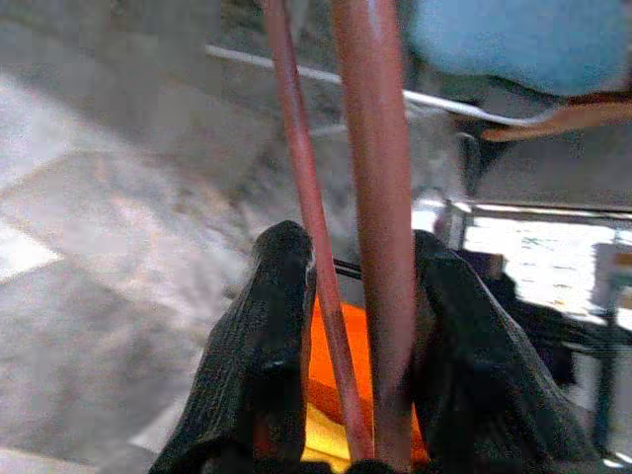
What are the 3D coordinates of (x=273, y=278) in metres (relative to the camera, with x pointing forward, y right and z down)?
(0.072, -0.008, 0.008)

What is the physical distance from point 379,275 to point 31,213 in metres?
0.724

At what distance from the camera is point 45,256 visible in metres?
0.649

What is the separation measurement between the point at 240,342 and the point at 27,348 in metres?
0.757

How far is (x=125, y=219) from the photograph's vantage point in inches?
29.28

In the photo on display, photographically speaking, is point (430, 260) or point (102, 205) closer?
point (430, 260)

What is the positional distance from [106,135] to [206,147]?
0.211 metres

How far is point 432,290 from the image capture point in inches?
2.66

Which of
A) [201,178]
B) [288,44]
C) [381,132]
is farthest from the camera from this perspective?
[201,178]

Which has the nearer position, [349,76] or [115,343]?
[349,76]

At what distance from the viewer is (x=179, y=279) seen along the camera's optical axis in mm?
843

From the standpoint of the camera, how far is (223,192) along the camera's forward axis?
2.995 ft

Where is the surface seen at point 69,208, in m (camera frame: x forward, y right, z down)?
(0.668, -0.414, -0.041)

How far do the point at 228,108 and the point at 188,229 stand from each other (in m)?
0.290

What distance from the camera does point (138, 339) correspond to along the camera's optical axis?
2.586 ft

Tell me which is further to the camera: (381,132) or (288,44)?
(288,44)

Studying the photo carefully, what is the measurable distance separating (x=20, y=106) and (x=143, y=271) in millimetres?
339

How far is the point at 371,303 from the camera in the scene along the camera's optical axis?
0.075 meters

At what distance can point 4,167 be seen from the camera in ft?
1.952

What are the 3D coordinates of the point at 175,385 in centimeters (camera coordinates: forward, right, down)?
(86.9, -30.7, 33.4)

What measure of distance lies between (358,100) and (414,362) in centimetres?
4.8

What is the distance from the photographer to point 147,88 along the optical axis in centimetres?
77.7

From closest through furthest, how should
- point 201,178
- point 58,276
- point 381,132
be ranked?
point 381,132, point 58,276, point 201,178
